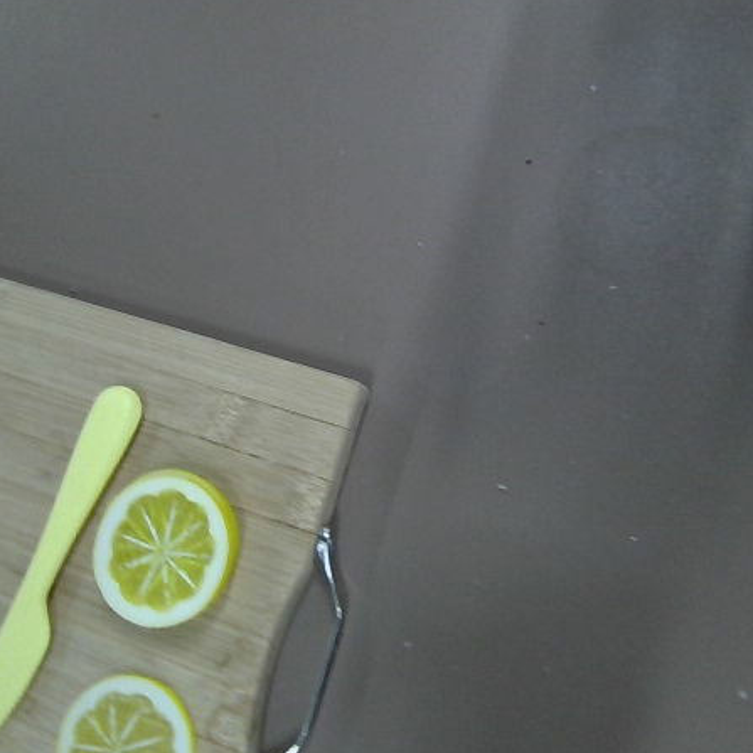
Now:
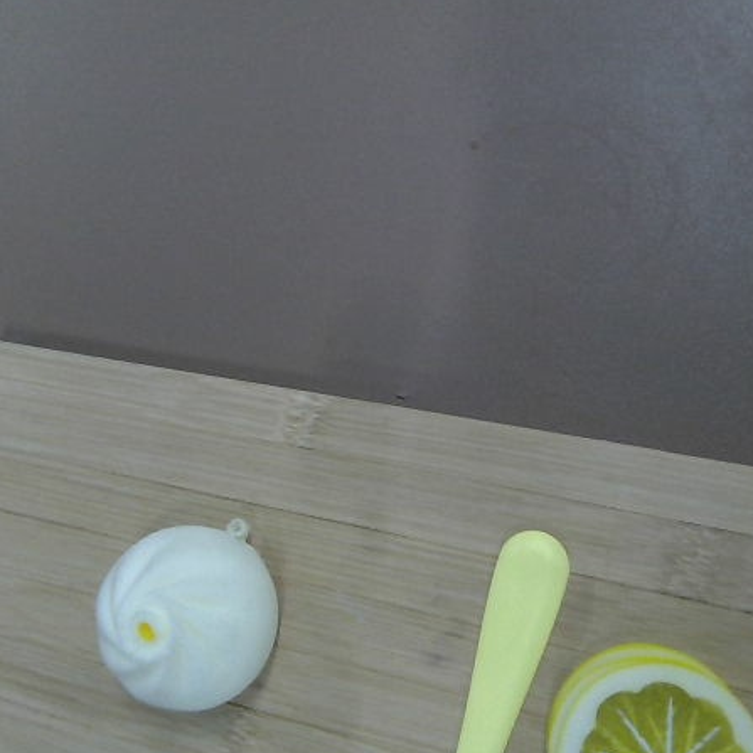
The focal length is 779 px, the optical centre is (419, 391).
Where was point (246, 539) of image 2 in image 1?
out of view
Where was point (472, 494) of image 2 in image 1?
[91, 360]
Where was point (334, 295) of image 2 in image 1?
[38, 212]
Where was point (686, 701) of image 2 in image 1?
[185, 503]
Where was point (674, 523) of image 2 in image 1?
[218, 390]
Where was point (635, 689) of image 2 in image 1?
[156, 493]
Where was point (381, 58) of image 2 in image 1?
[102, 40]
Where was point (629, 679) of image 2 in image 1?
[154, 486]
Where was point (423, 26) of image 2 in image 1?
[135, 21]
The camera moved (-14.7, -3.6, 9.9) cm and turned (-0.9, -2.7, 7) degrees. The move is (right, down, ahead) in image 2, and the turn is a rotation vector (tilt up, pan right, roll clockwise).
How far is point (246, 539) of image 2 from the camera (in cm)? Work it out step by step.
Same point in image 1: out of view, so can't triangulate
Depth by eye ≈ 26.9 cm
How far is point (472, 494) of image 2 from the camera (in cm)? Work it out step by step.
Same point in image 1: (91, 360)
Lens distortion: small
With the camera's turn undone = (91, 360) rotated by (0.9, 2.7, -7) degrees = (131, 386)
Shift in x = 131 − 472 = -341 px
Pixels from centre = 131 − 419 = -288 px
Depth = (focal length × move right − pixels from centre × move ahead) ÷ shift = (779 × (-14.7) − (-288) × 9.9) ÷ (-341) = (-11451.3 − (-2851.2)) ÷ (-341) = -8600.1 ÷ (-341) = 25.2 cm
